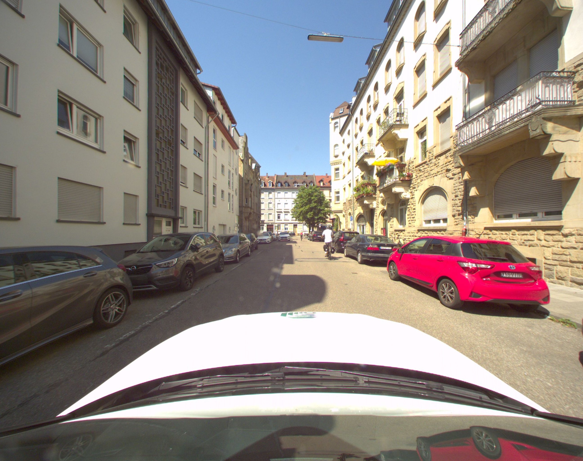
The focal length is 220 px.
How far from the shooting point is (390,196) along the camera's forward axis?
51.6ft

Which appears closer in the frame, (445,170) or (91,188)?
(91,188)

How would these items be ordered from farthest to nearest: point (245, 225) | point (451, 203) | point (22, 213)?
point (245, 225) > point (451, 203) > point (22, 213)

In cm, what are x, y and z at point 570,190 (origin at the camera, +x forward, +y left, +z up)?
(582, -734, 101)

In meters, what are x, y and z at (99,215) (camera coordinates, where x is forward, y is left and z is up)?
(8.58, 7.72, 0.53)

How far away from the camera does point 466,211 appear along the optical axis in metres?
9.31

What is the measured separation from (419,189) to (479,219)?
4482mm

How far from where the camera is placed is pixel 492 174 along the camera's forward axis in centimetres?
808

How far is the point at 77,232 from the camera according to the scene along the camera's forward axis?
7.63m

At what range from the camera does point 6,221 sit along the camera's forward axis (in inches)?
224

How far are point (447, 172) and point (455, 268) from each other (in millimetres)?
8005

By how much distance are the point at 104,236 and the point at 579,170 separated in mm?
15393

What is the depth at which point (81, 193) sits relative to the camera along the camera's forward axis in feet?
25.8

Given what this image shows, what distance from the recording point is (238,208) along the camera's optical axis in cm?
3077

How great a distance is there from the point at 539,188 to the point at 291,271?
27.2 ft

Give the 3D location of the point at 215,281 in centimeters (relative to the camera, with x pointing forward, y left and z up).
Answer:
(683, 251, -163)

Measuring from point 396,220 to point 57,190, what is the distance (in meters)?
17.2

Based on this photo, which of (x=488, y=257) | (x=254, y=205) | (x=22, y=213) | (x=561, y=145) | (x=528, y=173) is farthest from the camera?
(x=254, y=205)

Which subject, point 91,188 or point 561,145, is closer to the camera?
point 561,145

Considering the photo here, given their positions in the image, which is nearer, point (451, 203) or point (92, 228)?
point (92, 228)

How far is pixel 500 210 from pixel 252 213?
33.3m

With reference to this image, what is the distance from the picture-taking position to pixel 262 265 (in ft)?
31.6

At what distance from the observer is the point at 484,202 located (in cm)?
843
